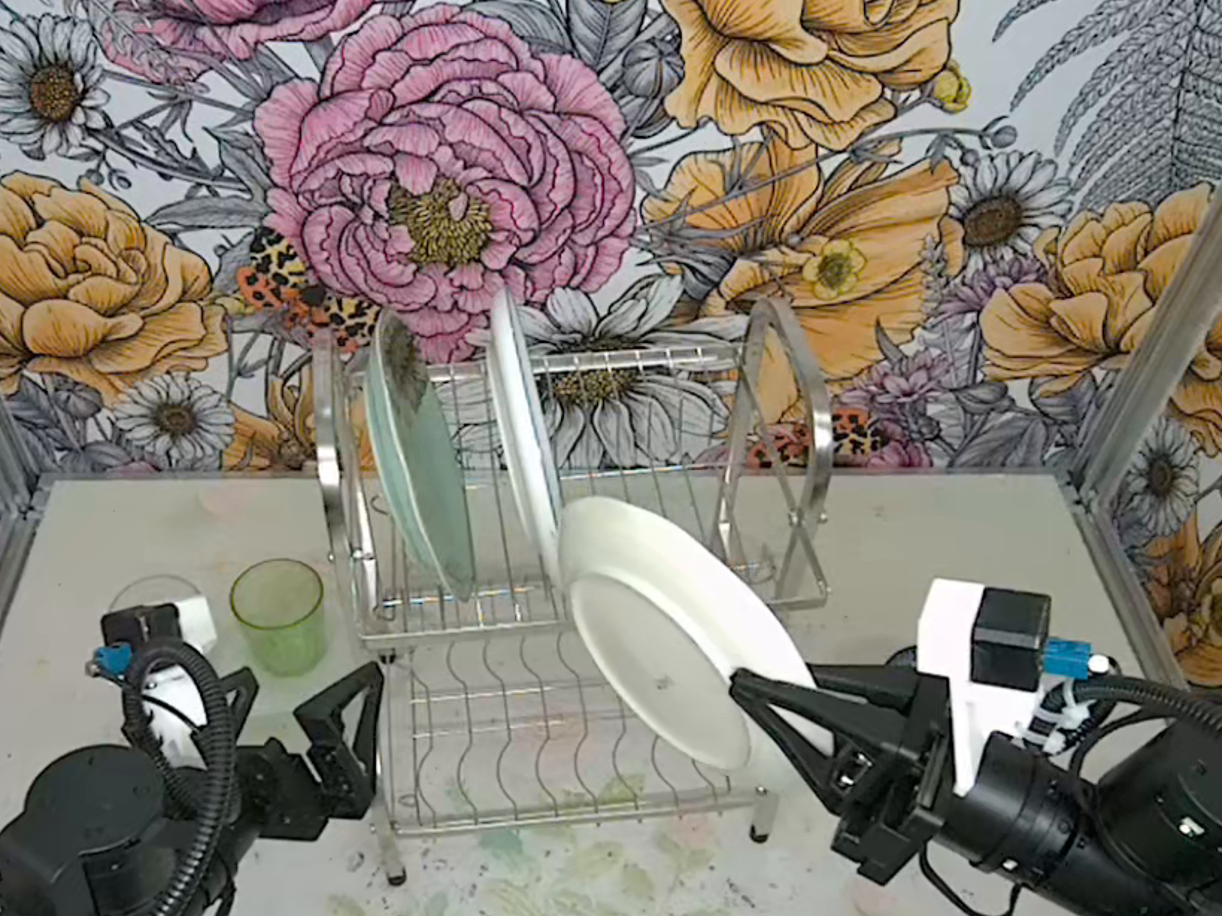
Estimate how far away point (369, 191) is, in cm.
102.0
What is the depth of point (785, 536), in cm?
78.2
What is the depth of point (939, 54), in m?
0.932
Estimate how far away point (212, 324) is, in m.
1.127
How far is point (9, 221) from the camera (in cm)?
103.7
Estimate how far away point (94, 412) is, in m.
1.214
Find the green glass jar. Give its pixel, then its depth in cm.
(279, 603), 105.6 cm
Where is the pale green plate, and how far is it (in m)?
(415, 454), 0.846 m
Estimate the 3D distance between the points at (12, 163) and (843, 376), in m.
0.821
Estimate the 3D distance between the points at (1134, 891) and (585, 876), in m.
0.518
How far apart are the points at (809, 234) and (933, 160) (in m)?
0.120
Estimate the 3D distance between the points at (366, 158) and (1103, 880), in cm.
81.0
